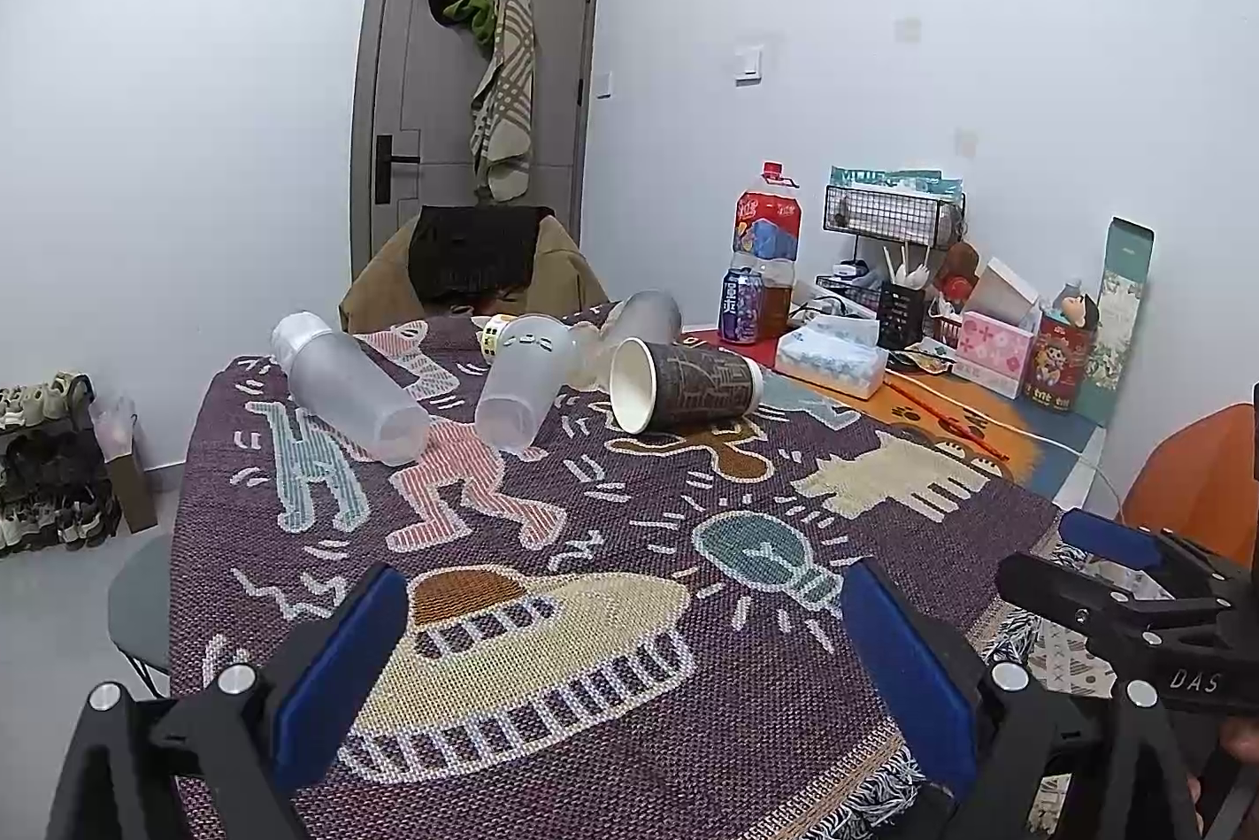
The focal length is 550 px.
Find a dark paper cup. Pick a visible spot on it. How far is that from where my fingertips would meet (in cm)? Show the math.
Where the fingertips would meet: at (621, 554), depth ≈ 13.1 cm
Dark paper cup: at (664, 389), depth ≈ 47.9 cm
Forward = object depth - fingertip depth = 47.9 - 13.1 = 34.8 cm
Right of the fingertips ≈ 3.7 cm
Down from the fingertips ≈ -5.5 cm
Total distance = √(forward² + right² + down²) = √(34.8² + 3.7² + (-5.5)²) = 35.4 cm
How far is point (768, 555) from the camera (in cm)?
35.7
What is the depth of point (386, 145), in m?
1.56
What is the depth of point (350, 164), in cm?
151.9
